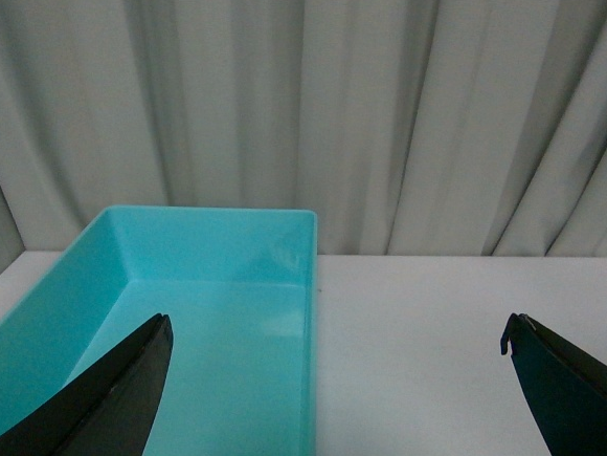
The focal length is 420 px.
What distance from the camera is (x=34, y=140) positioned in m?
0.47

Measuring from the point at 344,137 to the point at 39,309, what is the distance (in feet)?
1.15

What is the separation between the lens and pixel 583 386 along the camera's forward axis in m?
0.08

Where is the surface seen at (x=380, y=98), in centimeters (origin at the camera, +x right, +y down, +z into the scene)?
(8.4, -14.1, 45.6)

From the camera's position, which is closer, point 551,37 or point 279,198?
point 551,37

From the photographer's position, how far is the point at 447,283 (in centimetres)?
53.2

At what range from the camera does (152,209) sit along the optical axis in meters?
0.47

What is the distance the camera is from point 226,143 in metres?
0.48

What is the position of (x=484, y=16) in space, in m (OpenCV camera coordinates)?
(0.171, -0.200, 0.395)

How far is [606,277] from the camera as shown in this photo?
552 mm

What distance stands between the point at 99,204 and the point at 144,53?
211 millimetres

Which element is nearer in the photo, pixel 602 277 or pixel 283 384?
pixel 283 384

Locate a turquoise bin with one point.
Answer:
(202, 235)

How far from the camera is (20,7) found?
409mm

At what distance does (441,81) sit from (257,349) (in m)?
0.33

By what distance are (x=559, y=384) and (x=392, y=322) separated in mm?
396

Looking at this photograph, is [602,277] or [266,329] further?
[602,277]

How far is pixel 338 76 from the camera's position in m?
0.44
